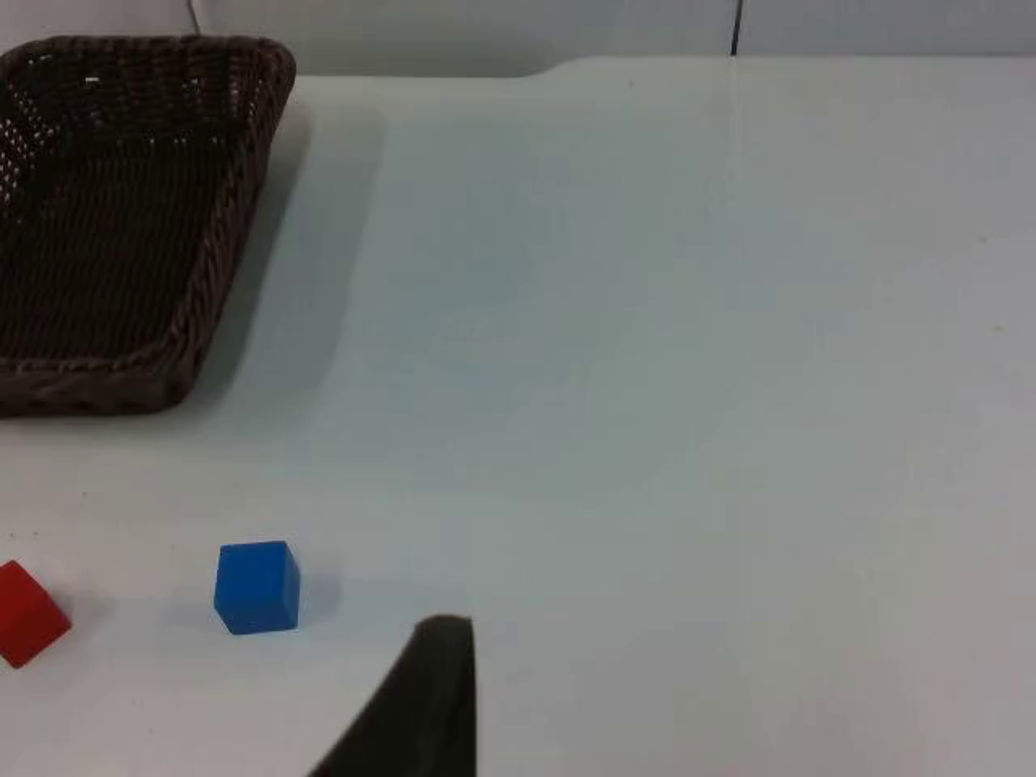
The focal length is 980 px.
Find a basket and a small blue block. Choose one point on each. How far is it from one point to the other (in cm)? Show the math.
Basket: pixel (97, 379), depth ≈ 47.7 cm
Small blue block: pixel (259, 586), depth ≈ 41.7 cm
Offset across the image ≈ 12.9 cm
Depth offset = 47.7 - 41.7 = 6.0 cm
Total distance = √(offset across the image² + depth offset²) = √(12.9² + 6.0²) = 14.2 cm
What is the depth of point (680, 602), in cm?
43.5
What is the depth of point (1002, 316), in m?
0.541
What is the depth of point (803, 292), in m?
0.559
